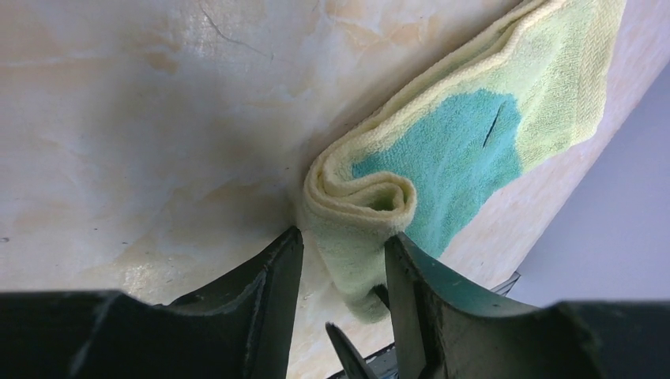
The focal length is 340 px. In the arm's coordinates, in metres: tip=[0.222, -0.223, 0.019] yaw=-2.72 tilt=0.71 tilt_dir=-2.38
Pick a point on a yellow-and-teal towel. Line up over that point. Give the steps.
Yellow-and-teal towel: pixel (503, 104)
Where the gripper would land: (340, 233)
Offset right in the picture ≈ 0.109 m
Offset up in the picture ≈ 0.032 m
Picture right, in the arm's axes = (cos(yaw), sin(yaw)) = (cos(-2.72), sin(-2.72)) = (-0.912, -0.409)
Picture up, in the arm's axes = (-sin(yaw), cos(yaw)) = (0.409, -0.912)
Move = offset right × picture right + offset up × picture up = 0.109 × (-0.912, -0.409) + 0.032 × (0.409, -0.912) = (-0.086, -0.074) m
Target = tip + move = (0.222, -0.223) + (-0.086, -0.074) = (0.136, -0.297) m
Length of the move = √((-0.086)² + (-0.074)²) = 0.113 m
Already lined up (within 0.02 m)? 0.113 ≥ 0.02, so no
